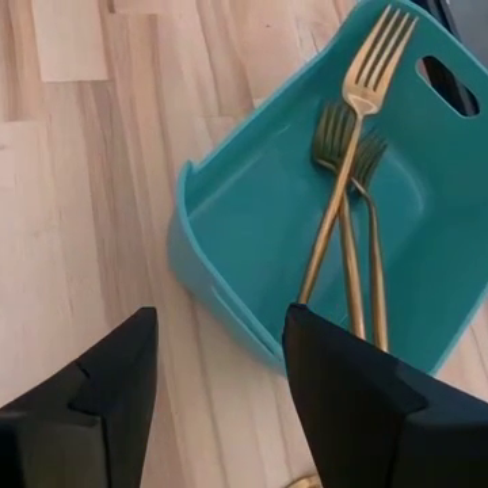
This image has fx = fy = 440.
the gold fork @ (378, 56) approach-axis distance ahead of gripper = 18.8 cm.
the teal bin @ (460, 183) approach-axis distance ahead of gripper = 18.3 cm.
required lateral move for the teal bin = Right.
tool-frame planar gripper move to the gold fork @ (378, 56) = Right by 10.5 cm, up by 7.1 cm.
